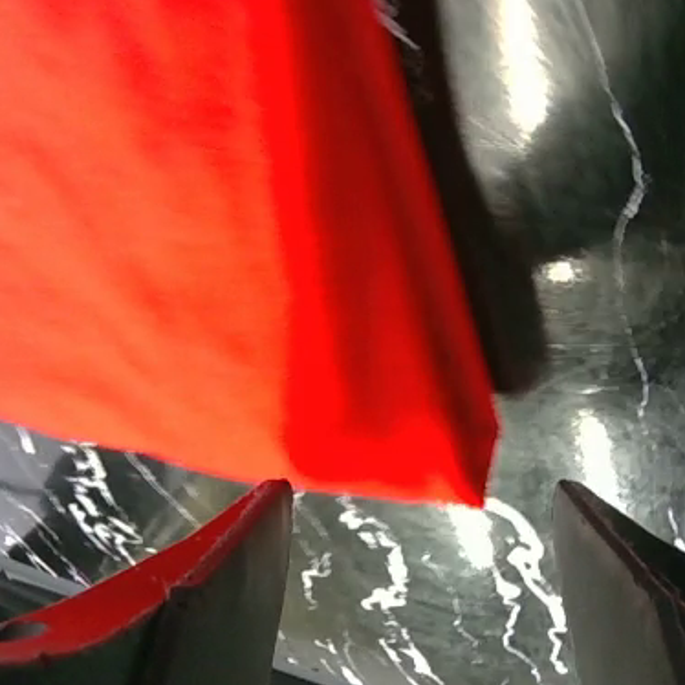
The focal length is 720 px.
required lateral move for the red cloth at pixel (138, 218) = left
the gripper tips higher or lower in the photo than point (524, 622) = higher
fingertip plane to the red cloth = 4.8 centimetres
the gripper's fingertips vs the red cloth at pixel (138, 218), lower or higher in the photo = lower
